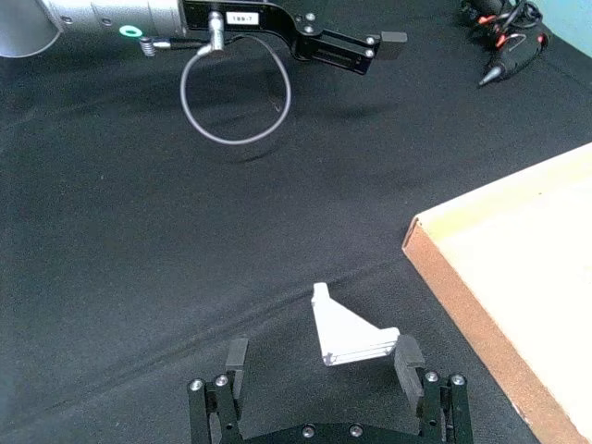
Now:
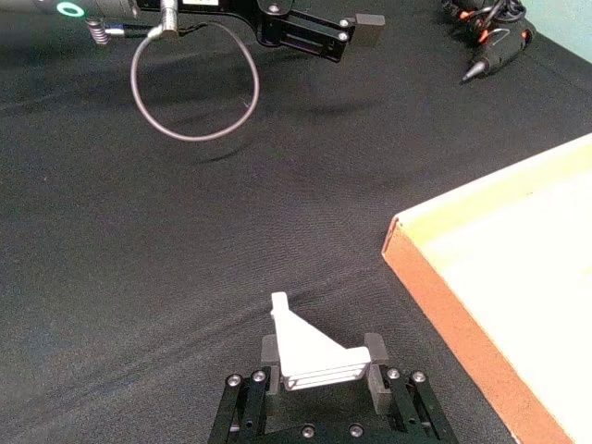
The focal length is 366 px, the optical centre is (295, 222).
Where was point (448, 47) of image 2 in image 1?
[466, 51]
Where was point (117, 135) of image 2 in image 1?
[162, 137]
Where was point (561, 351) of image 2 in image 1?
[560, 336]
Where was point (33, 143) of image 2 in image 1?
[88, 144]
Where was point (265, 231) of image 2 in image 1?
[298, 226]
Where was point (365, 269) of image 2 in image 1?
[387, 262]
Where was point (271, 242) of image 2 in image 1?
[303, 236]
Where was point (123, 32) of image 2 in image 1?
[169, 45]
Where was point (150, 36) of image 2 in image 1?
[199, 54]
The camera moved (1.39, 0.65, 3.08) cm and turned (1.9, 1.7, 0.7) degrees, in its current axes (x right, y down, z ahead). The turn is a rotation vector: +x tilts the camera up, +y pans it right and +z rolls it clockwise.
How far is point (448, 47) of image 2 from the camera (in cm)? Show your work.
Match in image 1: (466, 51)
Lens distortion: small
Without the rotation = (466, 51) rotated by (-1.9, -1.7, -0.7) degrees = (449, 66)
Shift in y = 66 - 47 = 19 px
Pixels from centre = 66 - 222 = -156 px
Depth = (focal length * move down - pixels from centre * move ahead) / shift = (366 * 0.65 - (-156) * 3.08) / 19 = (237.9 - (-480.48)) / 19 = 718.38 / 19 = 37.8 cm
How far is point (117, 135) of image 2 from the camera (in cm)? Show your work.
Match in image 1: (162, 137)
Lens distortion: small
Without the rotation = (162, 137) rotated by (-1.9, -1.7, -0.7) degrees = (150, 151)
Shift in x = 150 - 117 = 33 px
Pixels from centre = 150 - 295 = -145 px
Depth = (focal length * move right - pixels from centre * move ahead) / shift = (366 * 1.39 - (-145) * 3.08) / 33 = (508.74 - (-446.6)) / 33 = 955.34 / 33 = 28.9 cm
